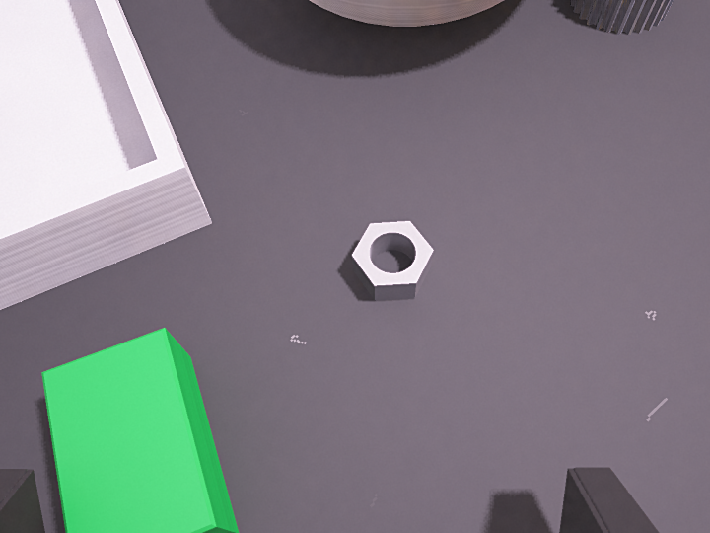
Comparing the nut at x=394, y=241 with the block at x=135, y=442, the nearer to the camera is the block.
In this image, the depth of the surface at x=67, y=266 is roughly 0.17 m.
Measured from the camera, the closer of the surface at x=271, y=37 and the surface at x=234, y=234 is the surface at x=234, y=234.
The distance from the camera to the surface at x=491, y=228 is 0.18 m.
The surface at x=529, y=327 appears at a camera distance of 0.16 m.
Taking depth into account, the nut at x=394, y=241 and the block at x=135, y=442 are 0.08 m apart.
